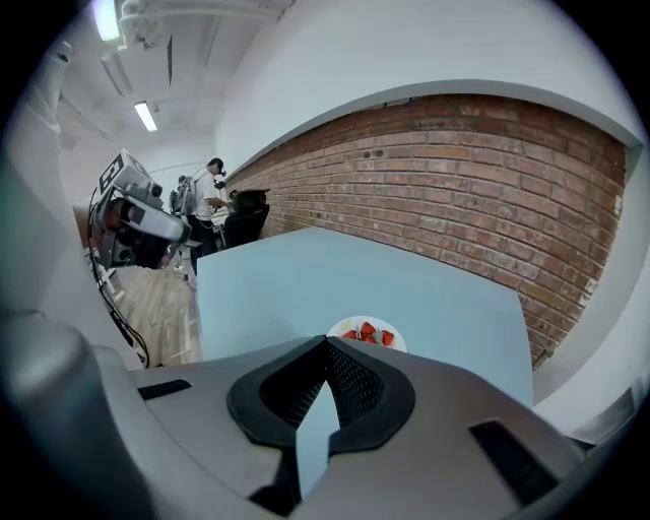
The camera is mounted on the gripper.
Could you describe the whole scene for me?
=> A dark-tipped gripper is held over a pale blue table with a small plate of red fruit on it. A brick wall framed by white runs along the right side. On the left there is robotic equipment with cables, and a person stands farther back in the bright room.
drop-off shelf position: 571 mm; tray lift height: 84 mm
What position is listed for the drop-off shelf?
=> The drop-off shelf position is listed as 571 mm.
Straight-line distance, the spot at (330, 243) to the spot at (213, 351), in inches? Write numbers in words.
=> Twenty-six inches.
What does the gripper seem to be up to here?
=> It seems to be reaching over the table toward the plate of red fruit, perhaps to pick some up.
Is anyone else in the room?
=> Yes, a person is standing in the background on the left.
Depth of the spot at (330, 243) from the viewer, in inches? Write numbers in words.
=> Thirty inches.
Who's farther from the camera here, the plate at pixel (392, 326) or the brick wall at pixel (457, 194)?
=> The brick wall.
